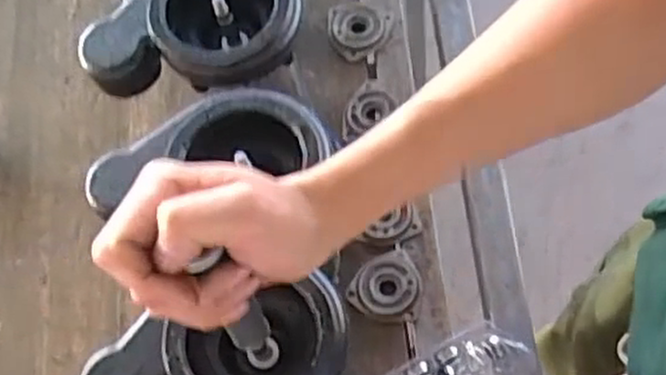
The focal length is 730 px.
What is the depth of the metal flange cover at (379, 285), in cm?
66.0
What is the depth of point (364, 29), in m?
0.752
